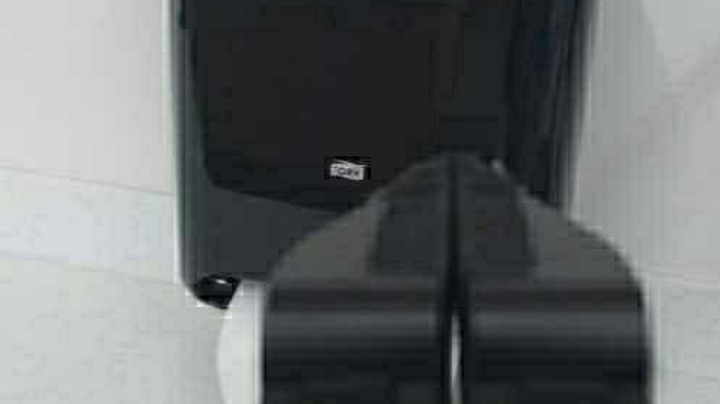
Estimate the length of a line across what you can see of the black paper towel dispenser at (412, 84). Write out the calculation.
Real size ≈ 28.8 cm
Edges: (174, 84), (581, 84)
Size in the image = 581 - 174 = 407 px
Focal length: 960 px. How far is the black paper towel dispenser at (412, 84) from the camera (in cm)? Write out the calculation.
Depth = focal length * real size / size in the image = 960 * 28.8 / 407 = 67.9 cm
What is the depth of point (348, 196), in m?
0.675
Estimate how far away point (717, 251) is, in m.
0.829
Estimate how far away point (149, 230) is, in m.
0.917
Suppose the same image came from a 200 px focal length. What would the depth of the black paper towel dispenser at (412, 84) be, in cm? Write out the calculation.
Depth = focal length * real size / size in the image = 200 * 28.8 / 407 = 14.2 cm
